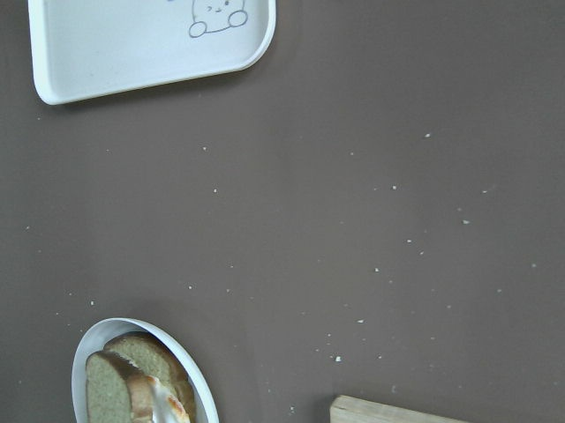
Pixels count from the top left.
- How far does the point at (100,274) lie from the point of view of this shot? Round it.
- approx. 44 centimeters
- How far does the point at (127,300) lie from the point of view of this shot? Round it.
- approx. 42 centimeters
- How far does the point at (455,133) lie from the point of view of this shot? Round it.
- approx. 25 centimeters
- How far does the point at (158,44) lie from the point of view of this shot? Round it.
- approx. 36 centimeters
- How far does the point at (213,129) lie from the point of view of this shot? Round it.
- approx. 34 centimeters
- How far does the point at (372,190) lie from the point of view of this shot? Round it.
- approx. 28 centimeters
